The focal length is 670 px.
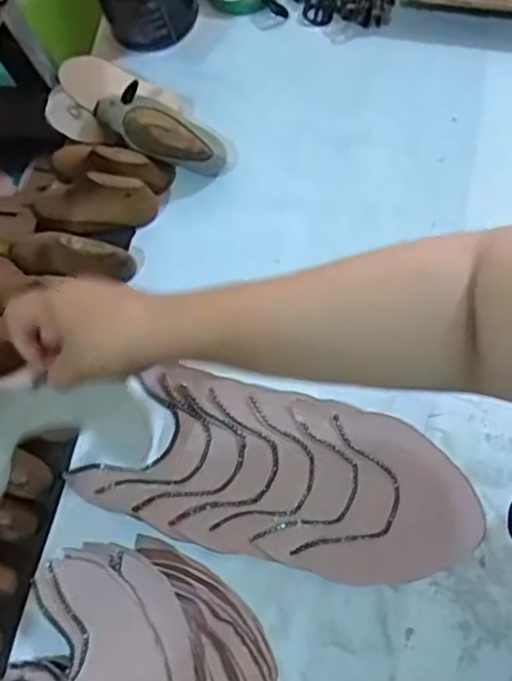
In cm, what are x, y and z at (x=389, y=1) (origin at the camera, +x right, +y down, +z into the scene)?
(16.1, -38.8, 82.1)

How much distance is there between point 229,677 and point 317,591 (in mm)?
110

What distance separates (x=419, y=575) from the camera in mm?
591

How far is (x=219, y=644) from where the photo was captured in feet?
1.924

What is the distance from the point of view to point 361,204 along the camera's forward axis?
2.491ft

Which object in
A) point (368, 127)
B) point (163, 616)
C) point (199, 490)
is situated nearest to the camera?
point (163, 616)

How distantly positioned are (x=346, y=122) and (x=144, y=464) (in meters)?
0.447

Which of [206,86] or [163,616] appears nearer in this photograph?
[163,616]

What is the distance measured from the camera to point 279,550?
0.624 meters

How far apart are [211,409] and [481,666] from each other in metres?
0.360

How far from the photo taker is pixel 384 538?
609mm

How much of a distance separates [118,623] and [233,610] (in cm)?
10.4

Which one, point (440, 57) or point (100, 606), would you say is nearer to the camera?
point (100, 606)

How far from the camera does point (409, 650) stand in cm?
56.7

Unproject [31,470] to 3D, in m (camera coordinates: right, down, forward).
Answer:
(-0.213, 0.130, 0.670)

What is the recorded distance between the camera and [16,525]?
649 mm

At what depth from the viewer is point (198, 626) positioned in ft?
1.933

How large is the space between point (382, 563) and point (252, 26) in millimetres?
646

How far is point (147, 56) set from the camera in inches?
33.76

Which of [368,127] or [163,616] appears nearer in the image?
[163,616]

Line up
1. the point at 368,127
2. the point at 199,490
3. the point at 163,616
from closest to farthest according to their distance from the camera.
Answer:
1. the point at 163,616
2. the point at 199,490
3. the point at 368,127

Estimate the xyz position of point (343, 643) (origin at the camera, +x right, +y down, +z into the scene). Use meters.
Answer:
(0.082, 0.284, 0.585)

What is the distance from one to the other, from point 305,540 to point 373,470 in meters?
0.095
